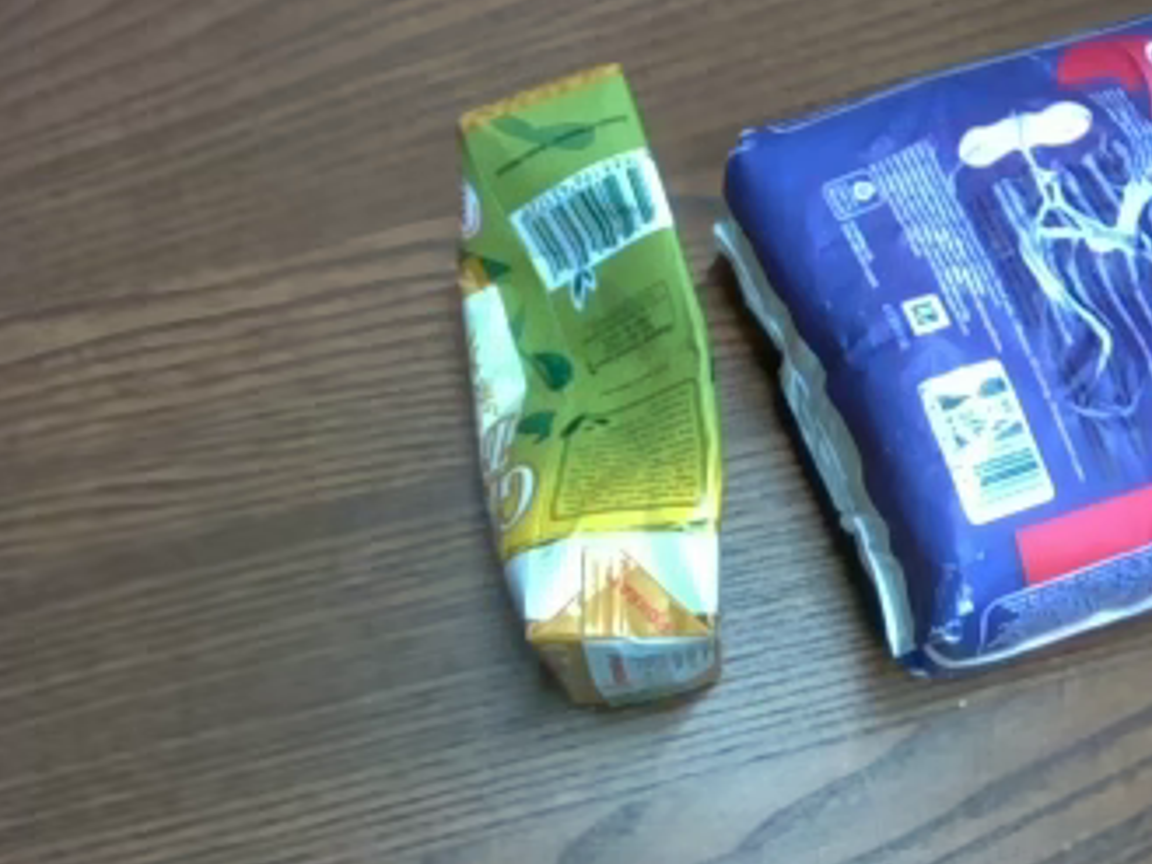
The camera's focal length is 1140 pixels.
Estimate the physical length of the green packet from the picture.
[A] 5 inches
[B] 2 inches
[C] 3 inches
[D] 8 inches
[A]
distance the green packet at 586,334 and the white barcode at 975,411
In inches, please. Round it.
3 inches
Camera distance of the white barcode at 975,411?
[A] 9 inches
[B] 4 inches
[A]
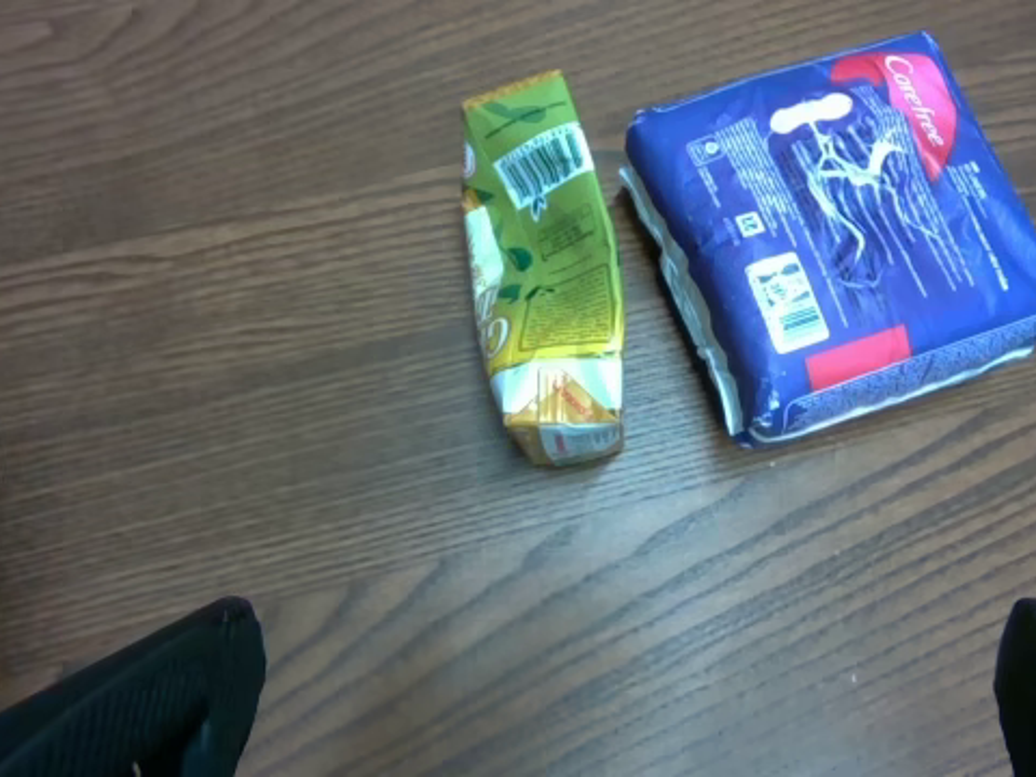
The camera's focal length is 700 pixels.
distance the white barcode at 780,283 and the green packet at 540,236
[A] 2 inches
[B] 3 inches
[B]
Camera distance of the white barcode at 780,283?
[A] 9 inches
[B] 6 inches
[A]
